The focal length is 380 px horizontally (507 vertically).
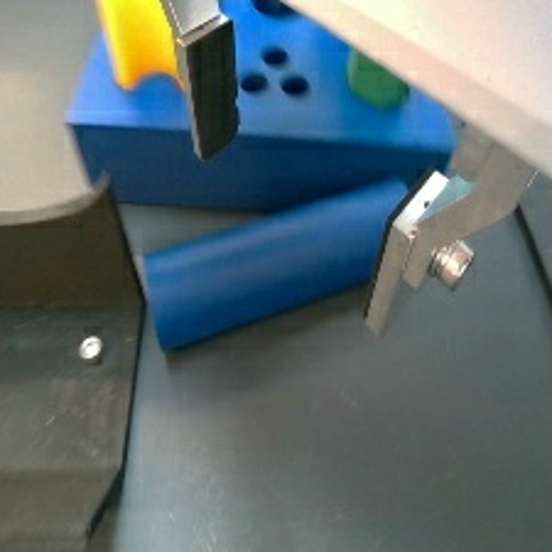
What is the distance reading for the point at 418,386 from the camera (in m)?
0.212

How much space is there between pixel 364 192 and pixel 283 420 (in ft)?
0.353

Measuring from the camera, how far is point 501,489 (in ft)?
0.620

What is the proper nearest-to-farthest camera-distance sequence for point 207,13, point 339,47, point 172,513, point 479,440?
point 207,13 < point 172,513 < point 479,440 < point 339,47

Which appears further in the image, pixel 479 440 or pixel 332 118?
pixel 332 118

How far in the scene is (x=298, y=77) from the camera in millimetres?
253

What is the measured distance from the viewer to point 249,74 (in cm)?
25.3

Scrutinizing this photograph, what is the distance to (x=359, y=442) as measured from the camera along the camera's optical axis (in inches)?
7.73

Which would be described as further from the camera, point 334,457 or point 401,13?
point 334,457

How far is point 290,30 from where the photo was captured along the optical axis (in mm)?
276

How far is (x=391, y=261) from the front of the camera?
123 millimetres

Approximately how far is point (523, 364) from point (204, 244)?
0.622 ft

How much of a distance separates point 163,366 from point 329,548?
4.33 inches

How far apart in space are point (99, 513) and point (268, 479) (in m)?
0.076

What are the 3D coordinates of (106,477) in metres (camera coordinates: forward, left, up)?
(0.171, 0.077, -0.069)

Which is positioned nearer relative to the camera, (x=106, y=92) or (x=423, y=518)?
(x=423, y=518)

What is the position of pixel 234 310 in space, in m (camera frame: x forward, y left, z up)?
(0.199, 0.022, -0.013)

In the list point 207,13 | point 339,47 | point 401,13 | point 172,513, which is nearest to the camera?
point 401,13

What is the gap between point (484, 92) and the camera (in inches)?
2.42

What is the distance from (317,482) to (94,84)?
21.9cm

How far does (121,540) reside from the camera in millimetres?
171

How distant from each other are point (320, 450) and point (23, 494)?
13.4 centimetres

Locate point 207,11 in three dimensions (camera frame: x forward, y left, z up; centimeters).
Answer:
(15.2, 2.7, 7.9)
